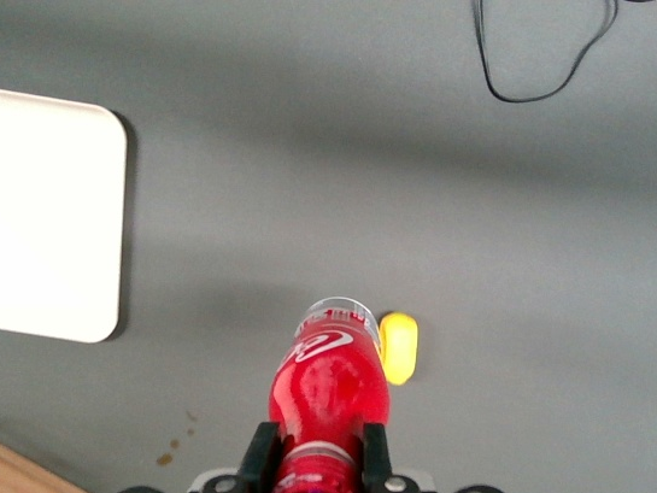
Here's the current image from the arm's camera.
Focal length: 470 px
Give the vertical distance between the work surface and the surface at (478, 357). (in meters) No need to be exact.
0.00 meters
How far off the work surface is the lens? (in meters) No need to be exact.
0.53 meters
